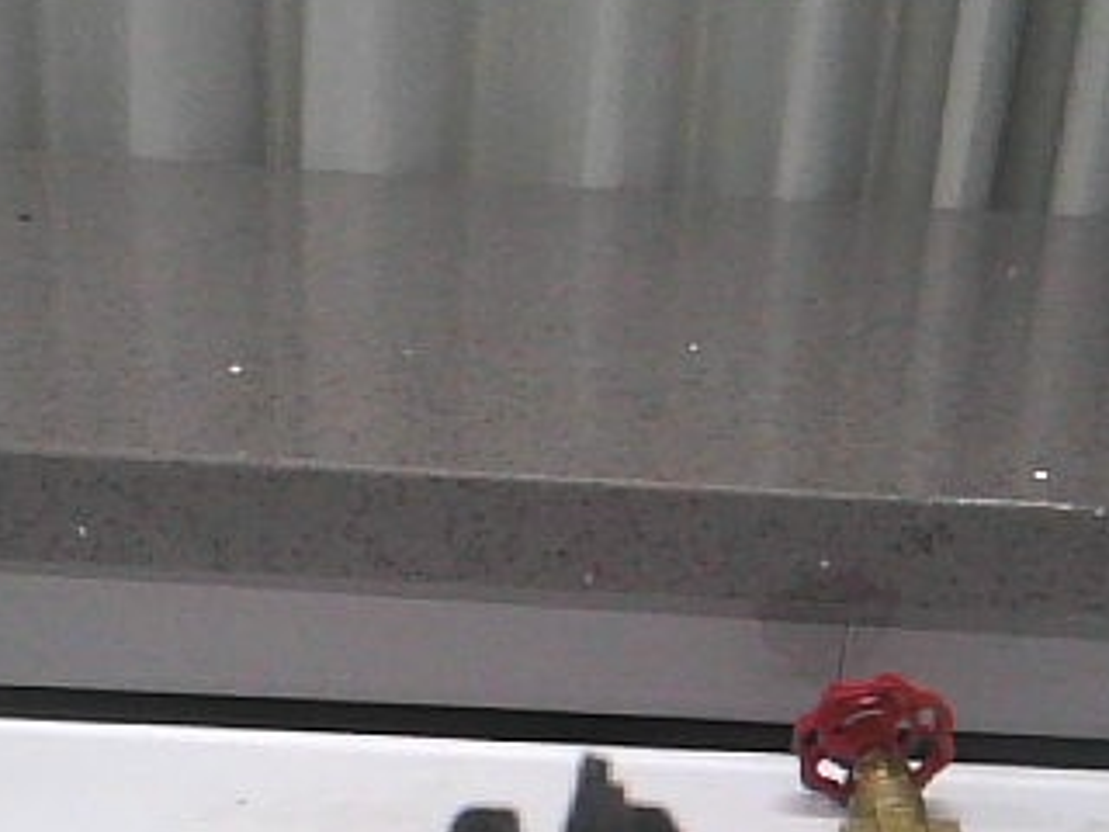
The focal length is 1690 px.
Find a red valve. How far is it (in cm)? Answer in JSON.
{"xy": [864, 719], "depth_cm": 53.5}
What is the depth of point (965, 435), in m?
0.632
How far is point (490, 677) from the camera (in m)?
0.587
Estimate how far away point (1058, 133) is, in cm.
116.2
